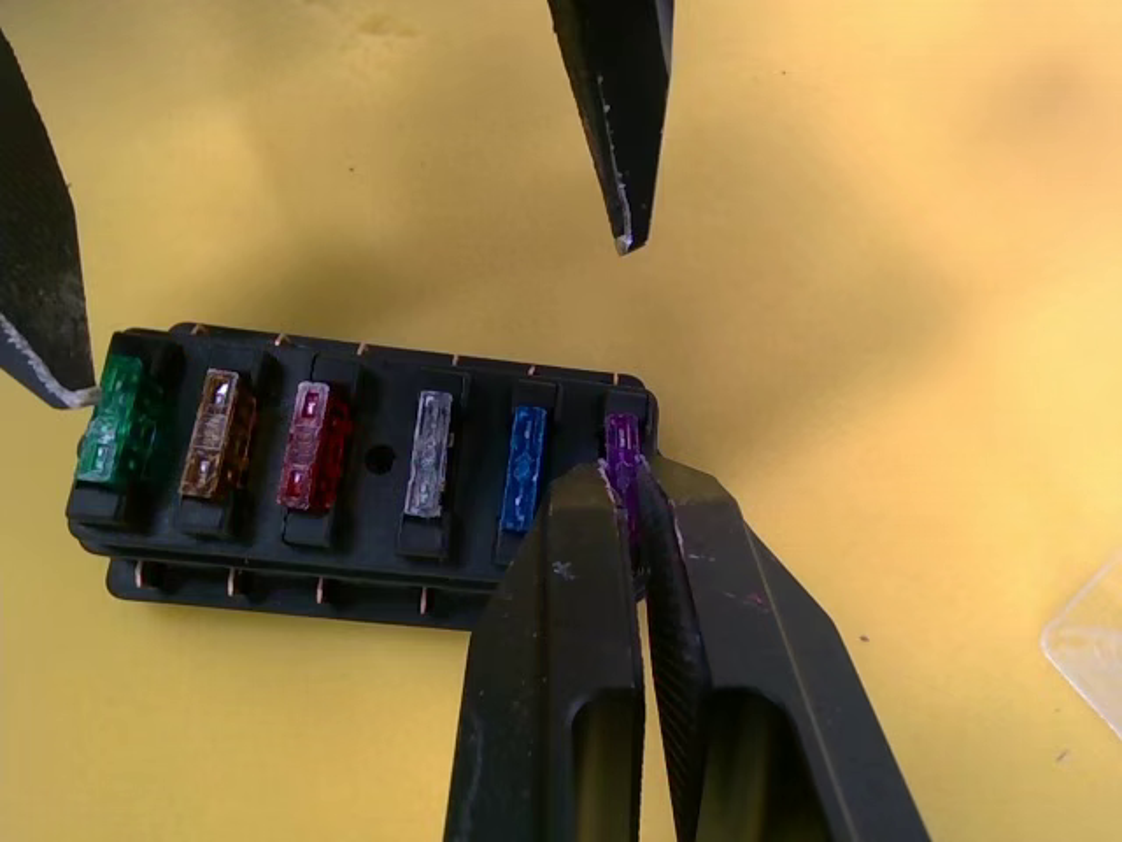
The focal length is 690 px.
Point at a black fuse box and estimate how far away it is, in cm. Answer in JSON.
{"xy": [360, 560], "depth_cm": 11.7}
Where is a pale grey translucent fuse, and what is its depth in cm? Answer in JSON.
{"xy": [433, 407], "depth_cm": 12.0}
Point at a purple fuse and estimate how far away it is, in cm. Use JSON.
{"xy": [621, 425], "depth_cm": 11.9}
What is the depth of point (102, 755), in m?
0.12
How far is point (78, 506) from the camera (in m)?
0.11
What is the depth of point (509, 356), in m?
0.15
